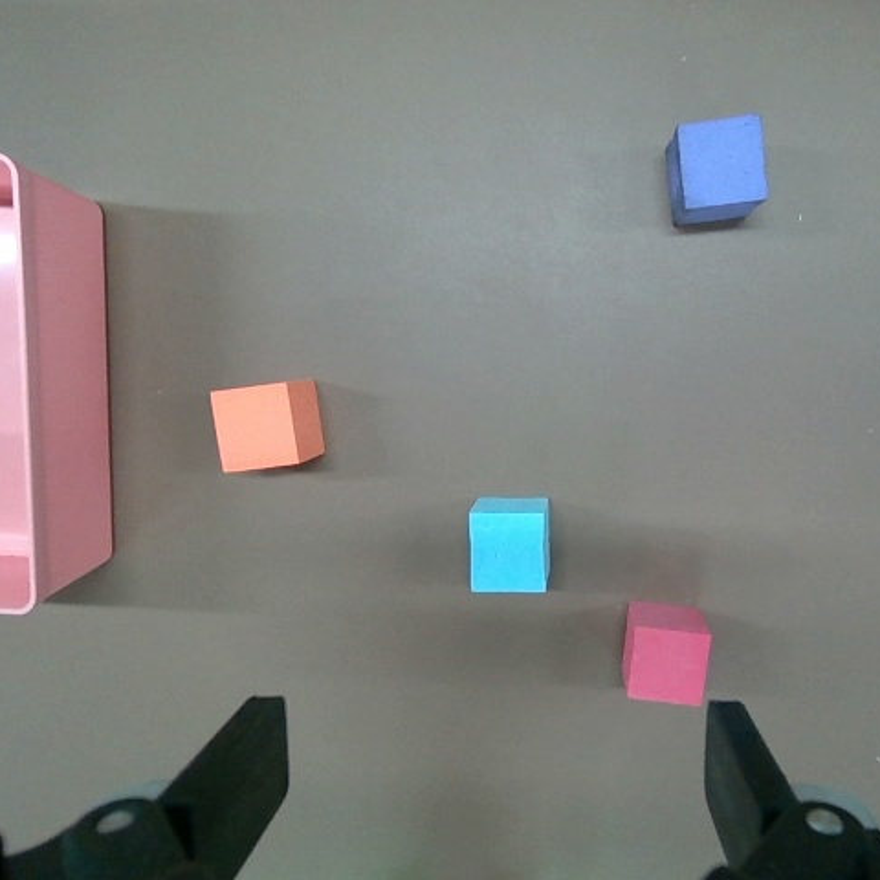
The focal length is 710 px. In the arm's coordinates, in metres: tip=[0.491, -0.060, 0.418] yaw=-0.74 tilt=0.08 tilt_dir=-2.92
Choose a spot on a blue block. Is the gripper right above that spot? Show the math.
Blue block: at (715, 164)
Going straight down, the gripper lands at: (555, 444)
Error right in the picture ≈ 0.118 m
Error up in the picture ≈ 0.206 m
Picture right, in the arm's axes = (cos(yaw), sin(yaw)) = (cos(-0.74), sin(-0.74)) = (0.738, -0.674)
Picture up, in the arm's axes = (-sin(yaw), cos(yaw)) = (0.674, 0.738)
Move = error right × picture right + error up × picture up = 0.118 × (0.738, -0.674) + 0.206 × (0.674, 0.738) = (0.226, 0.072) m
Goal = tip + move = (0.491, -0.060) + (0.226, 0.072) = (0.717, 0.012) m
Distance to move = √(0.226² + 0.072²) = 0.237 m
Lined up (within 0.02 m)? 0.237 ≥ 0.02, so no
